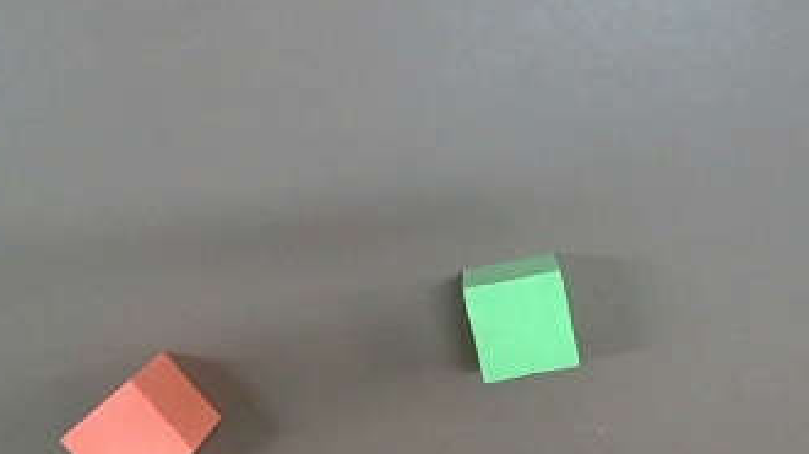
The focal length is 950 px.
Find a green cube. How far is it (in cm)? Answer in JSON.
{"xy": [516, 303], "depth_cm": 56.3}
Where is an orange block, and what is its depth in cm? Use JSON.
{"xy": [158, 418], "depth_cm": 57.5}
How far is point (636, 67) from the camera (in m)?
0.602
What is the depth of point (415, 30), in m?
0.602
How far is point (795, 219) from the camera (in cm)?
61.2
